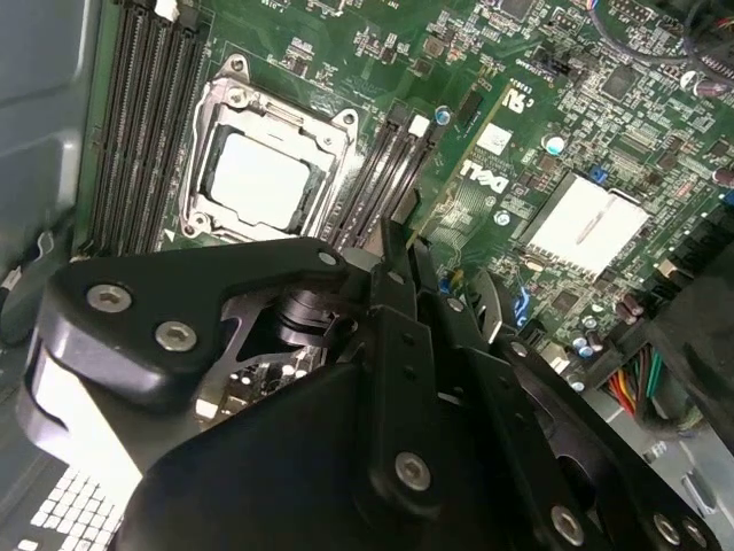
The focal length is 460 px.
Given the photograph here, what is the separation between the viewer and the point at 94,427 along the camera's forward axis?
6.8 centimetres

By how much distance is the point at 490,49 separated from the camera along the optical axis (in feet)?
0.650

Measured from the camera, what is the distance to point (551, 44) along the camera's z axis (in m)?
0.196

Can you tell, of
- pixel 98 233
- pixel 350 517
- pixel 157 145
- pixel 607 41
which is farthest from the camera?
pixel 98 233

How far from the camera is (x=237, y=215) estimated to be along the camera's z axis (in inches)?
9.52

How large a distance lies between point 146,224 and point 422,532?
23.9 centimetres

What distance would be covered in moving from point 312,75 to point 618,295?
204mm

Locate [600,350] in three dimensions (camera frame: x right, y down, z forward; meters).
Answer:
(0.139, 0.047, 0.268)

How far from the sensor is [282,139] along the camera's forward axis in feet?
0.717

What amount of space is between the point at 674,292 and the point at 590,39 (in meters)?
0.141

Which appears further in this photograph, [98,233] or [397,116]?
[98,233]

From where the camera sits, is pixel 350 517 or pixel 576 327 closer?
pixel 350 517

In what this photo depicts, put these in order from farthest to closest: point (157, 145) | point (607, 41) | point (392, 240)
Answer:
point (157, 145)
point (607, 41)
point (392, 240)

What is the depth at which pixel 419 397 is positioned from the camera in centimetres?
8.0

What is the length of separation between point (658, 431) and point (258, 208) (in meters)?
0.230

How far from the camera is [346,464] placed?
7.0 centimetres

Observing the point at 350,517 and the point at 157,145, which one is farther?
the point at 157,145

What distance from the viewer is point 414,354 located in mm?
92

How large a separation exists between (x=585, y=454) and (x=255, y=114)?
190 millimetres

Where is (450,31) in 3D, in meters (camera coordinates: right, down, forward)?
(0.037, -0.104, 0.196)

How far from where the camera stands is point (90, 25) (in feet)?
0.652

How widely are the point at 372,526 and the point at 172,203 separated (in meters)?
0.225

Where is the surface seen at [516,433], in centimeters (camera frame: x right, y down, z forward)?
(2.7, 2.9, 8.2)
